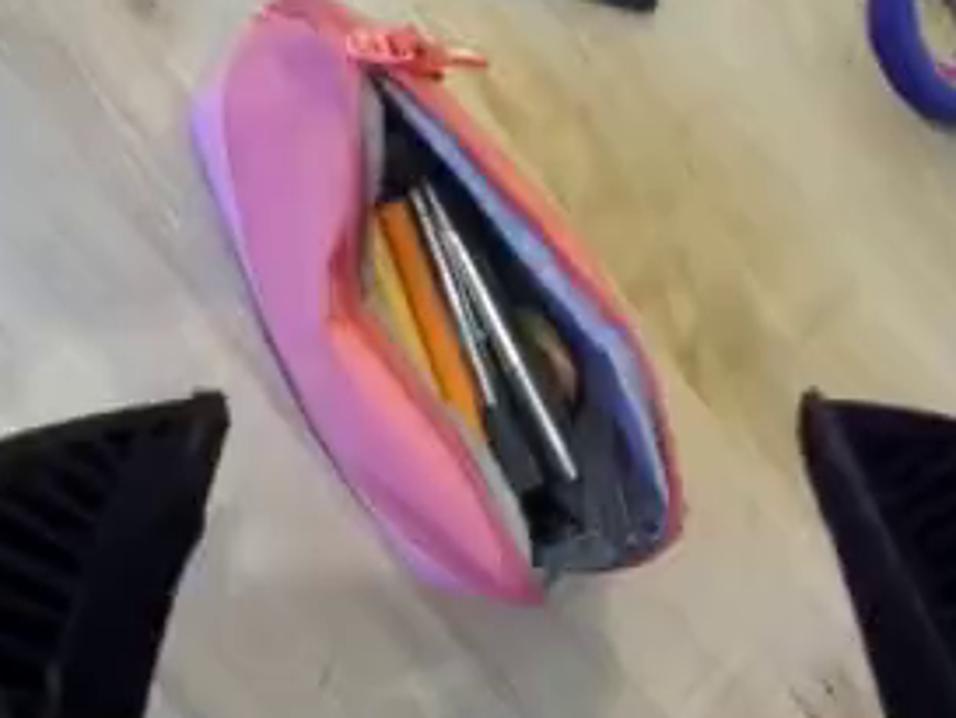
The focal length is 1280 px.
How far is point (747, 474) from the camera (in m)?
0.519
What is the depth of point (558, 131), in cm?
51.0
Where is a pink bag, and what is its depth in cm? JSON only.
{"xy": [327, 78], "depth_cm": 39.9}
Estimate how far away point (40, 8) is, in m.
0.455
